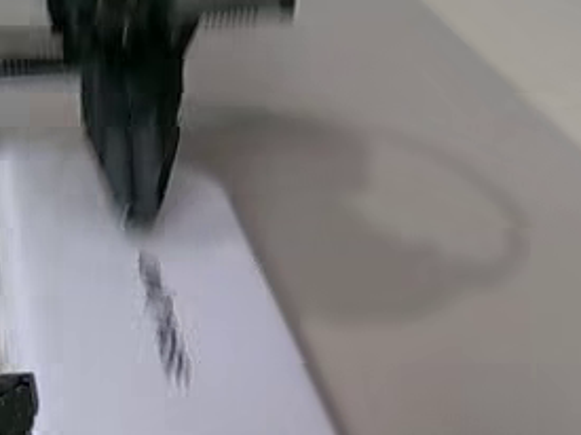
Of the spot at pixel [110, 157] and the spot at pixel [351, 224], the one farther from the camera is the spot at pixel [351, 224].
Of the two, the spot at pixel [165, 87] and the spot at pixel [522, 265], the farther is the spot at pixel [522, 265].
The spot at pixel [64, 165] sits 31.5 centimetres from the camera.
